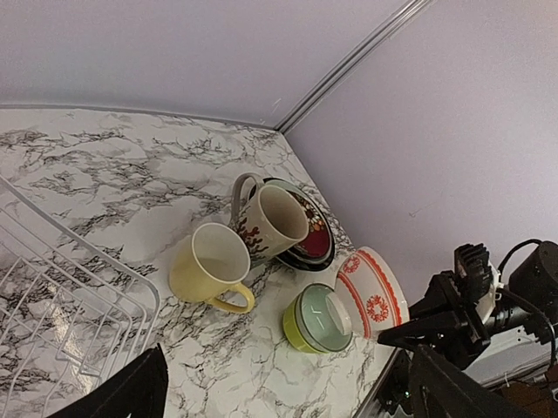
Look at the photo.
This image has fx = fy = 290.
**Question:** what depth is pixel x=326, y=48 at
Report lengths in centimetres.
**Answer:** 67.8 cm.

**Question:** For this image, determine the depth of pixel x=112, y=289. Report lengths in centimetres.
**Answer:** 31.0 cm.

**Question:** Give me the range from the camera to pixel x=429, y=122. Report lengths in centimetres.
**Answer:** 67.3 cm.

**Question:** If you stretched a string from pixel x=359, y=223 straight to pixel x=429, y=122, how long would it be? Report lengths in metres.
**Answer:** 0.342 m.

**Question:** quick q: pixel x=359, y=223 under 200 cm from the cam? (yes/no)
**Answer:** Yes.

